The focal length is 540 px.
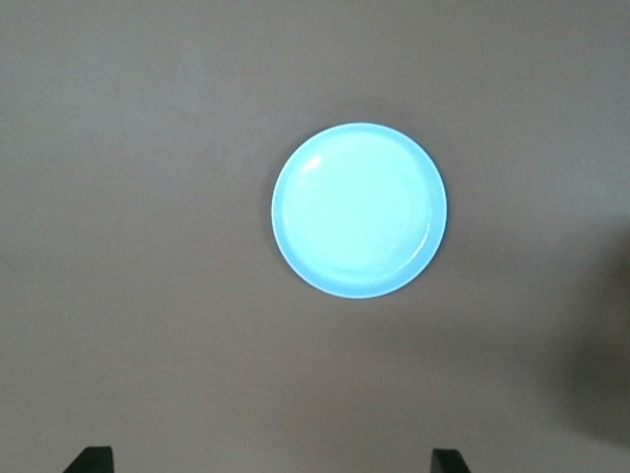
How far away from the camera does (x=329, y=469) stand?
0.630m

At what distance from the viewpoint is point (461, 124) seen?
1.908 feet

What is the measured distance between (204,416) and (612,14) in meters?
0.623

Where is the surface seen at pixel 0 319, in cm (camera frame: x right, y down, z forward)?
(-37.9, 10.0, 63.2)

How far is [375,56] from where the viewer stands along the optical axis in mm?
578

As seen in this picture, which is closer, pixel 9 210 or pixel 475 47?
pixel 475 47

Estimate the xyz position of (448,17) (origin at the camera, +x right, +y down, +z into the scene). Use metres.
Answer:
(0.138, -0.225, 0.571)

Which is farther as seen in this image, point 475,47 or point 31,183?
point 31,183

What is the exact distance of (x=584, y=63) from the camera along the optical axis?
569mm

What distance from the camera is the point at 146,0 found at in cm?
58.4

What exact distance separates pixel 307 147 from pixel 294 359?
0.791 ft

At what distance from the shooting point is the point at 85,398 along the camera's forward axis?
2.090 ft

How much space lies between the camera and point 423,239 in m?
0.584

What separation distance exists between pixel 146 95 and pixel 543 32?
0.422 m

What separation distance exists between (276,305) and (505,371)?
0.272 meters

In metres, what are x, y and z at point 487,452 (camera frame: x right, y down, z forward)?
(0.204, 0.255, 0.618)

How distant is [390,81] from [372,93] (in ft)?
0.074

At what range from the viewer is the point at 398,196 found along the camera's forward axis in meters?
0.585

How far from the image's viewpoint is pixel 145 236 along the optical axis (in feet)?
2.007

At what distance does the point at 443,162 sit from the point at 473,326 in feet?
0.609

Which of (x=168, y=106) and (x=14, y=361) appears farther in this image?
(x=14, y=361)
